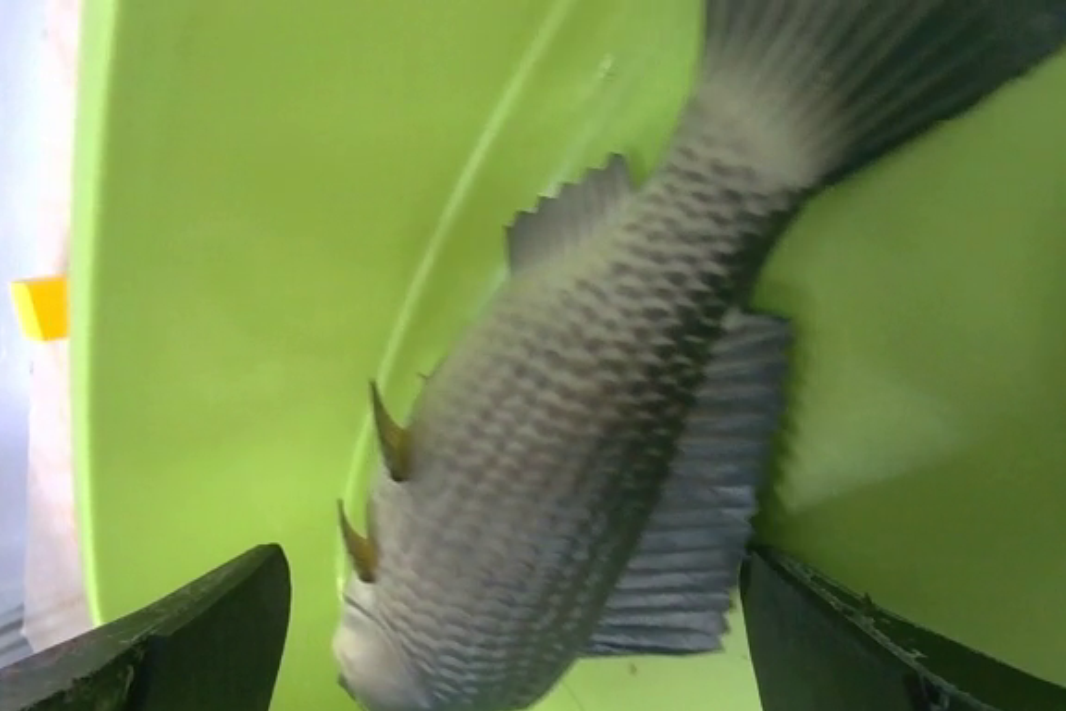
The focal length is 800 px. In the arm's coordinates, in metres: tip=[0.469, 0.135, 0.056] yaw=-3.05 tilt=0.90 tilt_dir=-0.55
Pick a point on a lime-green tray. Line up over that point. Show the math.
Lime-green tray: at (321, 139)
Spot straight below the gripper: (516, 560)
Offset right in the picture ≈ -0.030 m
Offset up in the picture ≈ 0.073 m
Picture right, in the arm's axes = (cos(yaw), sin(yaw)) = (cos(-3.05), sin(-3.05)) = (-0.996, -0.091)
Picture up, in the arm's axes = (-sin(yaw), cos(yaw)) = (0.091, -0.996)
Move = offset right · picture right + offset up · picture up = -0.030 · (-0.996, -0.091) + 0.073 · (0.091, -0.996) = (0.037, -0.070) m
Goal = tip + move = (0.469, 0.135) + (0.037, -0.070) = (0.506, 0.065) m
Length of the move = √(0.037² + (-0.070)²) = 0.079 m
Already lined up (within 0.02 m)? 0.079 ≥ 0.02, so no
